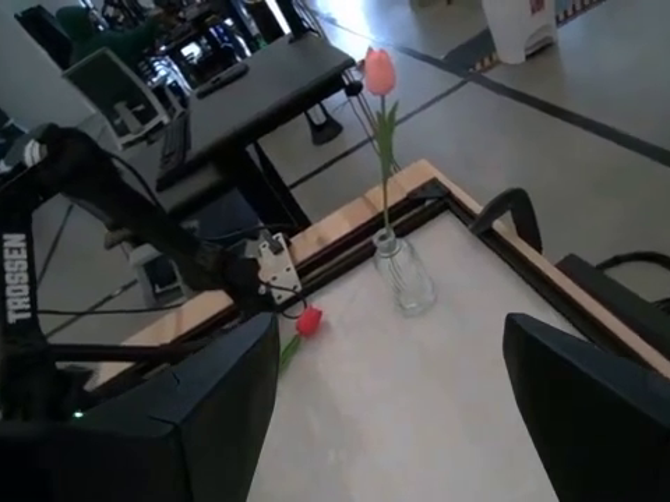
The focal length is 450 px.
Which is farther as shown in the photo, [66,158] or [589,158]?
[589,158]

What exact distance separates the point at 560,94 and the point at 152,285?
82.54 inches

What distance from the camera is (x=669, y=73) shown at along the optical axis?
1993 millimetres

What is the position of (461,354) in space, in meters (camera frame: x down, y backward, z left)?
(0.130, -0.564, -0.158)

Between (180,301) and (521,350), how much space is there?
1645 mm

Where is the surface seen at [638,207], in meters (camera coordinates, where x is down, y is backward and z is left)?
(-0.157, -1.573, -1.081)

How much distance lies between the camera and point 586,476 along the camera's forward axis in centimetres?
7.4

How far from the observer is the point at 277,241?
0.865m

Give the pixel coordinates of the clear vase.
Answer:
(405,276)

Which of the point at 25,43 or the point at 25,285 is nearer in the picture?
the point at 25,285

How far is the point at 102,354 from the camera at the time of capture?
2.365ft

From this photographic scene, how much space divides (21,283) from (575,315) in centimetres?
60.3

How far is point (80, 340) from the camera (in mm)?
2604

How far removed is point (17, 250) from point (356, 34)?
13.994ft

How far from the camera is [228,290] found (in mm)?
710

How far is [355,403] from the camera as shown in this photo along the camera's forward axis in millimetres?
586

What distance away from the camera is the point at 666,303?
1.281 metres

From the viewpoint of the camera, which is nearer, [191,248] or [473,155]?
[191,248]
